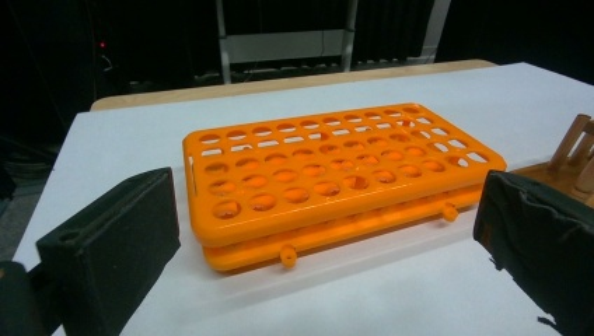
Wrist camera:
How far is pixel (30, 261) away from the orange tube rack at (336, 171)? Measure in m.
0.23 meters
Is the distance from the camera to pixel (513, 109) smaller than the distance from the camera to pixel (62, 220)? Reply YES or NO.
NO
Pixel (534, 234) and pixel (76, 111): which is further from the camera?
pixel (76, 111)
